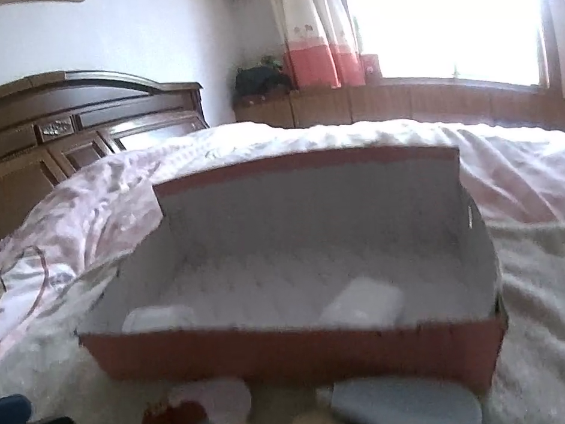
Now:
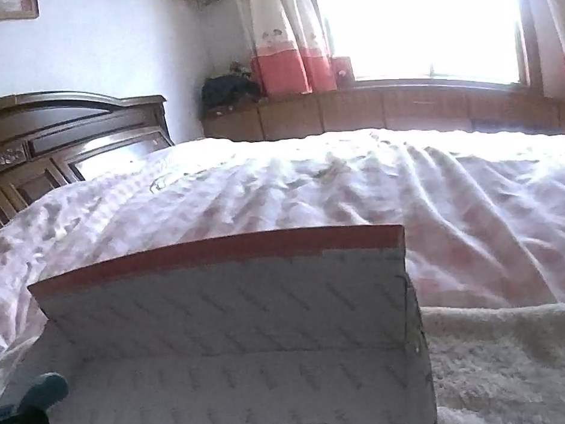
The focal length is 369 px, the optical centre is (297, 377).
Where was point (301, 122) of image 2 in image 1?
[332, 113]
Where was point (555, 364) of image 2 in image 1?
[563, 256]
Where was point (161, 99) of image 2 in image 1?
[198, 86]
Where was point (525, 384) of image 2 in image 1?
[544, 264]
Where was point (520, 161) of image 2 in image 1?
[535, 142]
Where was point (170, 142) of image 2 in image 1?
[207, 125]
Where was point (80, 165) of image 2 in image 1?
[125, 140]
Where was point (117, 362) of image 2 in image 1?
[221, 255]
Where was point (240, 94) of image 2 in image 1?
[273, 85]
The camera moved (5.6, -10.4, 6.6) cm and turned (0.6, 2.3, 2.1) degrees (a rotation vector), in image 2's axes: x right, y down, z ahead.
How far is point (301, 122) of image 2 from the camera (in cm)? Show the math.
In image 1: (332, 113)
Lens distortion: too large to triangulate
Estimated depth ≈ 186.3 cm
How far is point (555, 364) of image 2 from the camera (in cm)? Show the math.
In image 1: (563, 256)
Lens distortion: too large to triangulate
Estimated depth ≈ 19.0 cm
